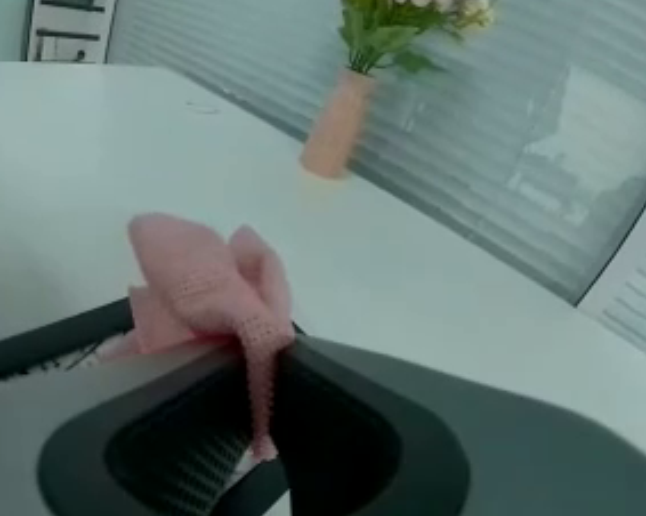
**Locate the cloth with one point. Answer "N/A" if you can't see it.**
(213, 284)

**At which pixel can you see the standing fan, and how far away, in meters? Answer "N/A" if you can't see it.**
N/A

